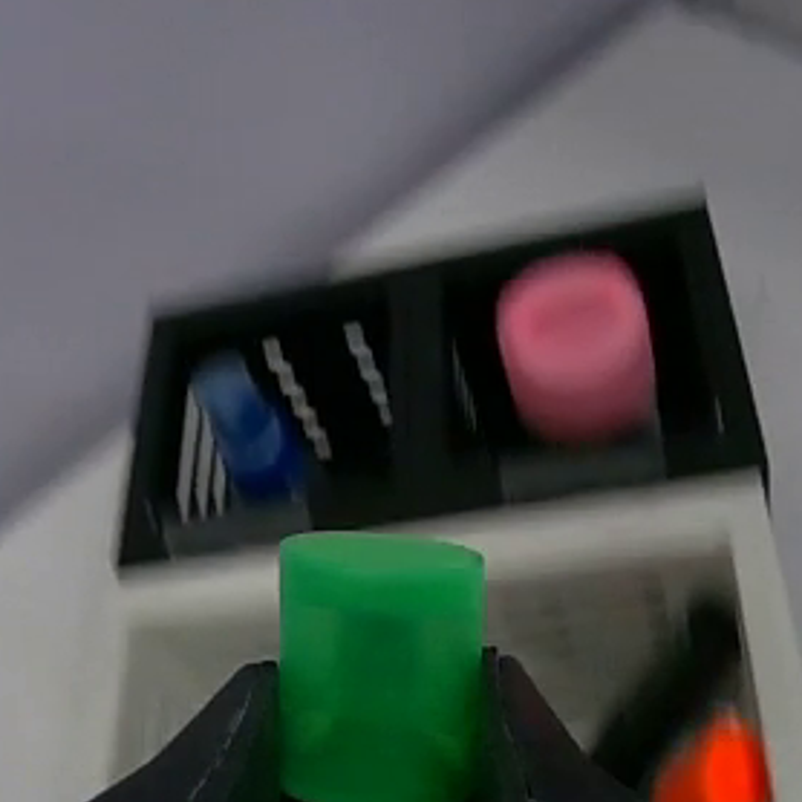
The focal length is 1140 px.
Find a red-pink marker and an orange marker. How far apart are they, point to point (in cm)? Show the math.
Red-pink marker: pixel (569, 315), depth ≈ 30.5 cm
Orange marker: pixel (716, 780), depth ≈ 25.5 cm
Offset in the image plane ≈ 11.7 cm
Depth offset = 30.5 − 25.5 = 5.0 cm
Straight-line distance = √(offset in the image plane² + depth offset²) = √(11.7² + 5.0²) = 12.7 cm
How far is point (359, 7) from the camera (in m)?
0.529
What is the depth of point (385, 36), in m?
0.548
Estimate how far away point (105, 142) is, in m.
0.484
